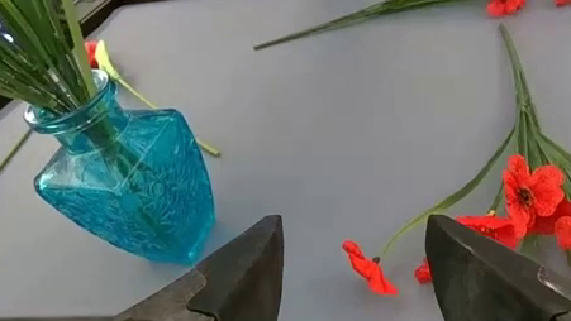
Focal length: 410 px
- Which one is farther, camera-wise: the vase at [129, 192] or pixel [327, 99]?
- Pixel [327, 99]
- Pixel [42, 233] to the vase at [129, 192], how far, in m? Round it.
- 0.18 m
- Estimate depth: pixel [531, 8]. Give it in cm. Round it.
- 38 cm
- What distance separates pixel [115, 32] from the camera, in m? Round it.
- 0.63 m
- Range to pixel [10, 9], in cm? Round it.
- 18 cm
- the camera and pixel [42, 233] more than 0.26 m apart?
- Yes
